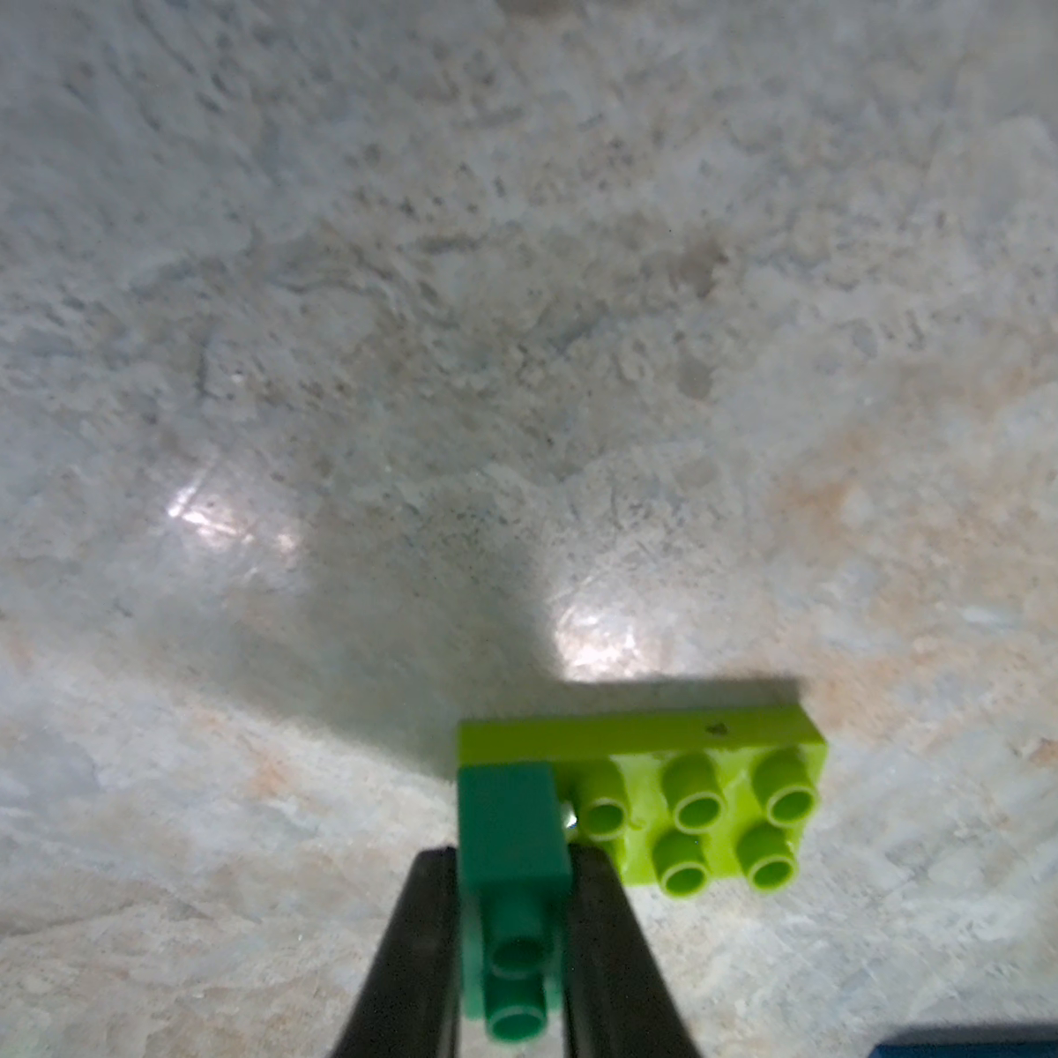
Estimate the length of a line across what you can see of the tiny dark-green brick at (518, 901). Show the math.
Physical size: about 1.3 cm
Endpoints: (461, 903), (565, 901)
Size in pixels = sqrt((565 - 461)^2 + (903 - 901)^2) = 104 px
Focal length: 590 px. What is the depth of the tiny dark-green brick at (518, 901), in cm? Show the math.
Distance = focal length * physical size / size in pixels = 590 * 1.3 / 104 = 7.4 cm
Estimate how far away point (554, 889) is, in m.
0.075
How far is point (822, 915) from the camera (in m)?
0.124
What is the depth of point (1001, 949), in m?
0.135
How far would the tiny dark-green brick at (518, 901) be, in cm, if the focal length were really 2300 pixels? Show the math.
Distance = focal length * physical size / size in pixels = 2300 * 1.3 / 104 = 28.8 cm
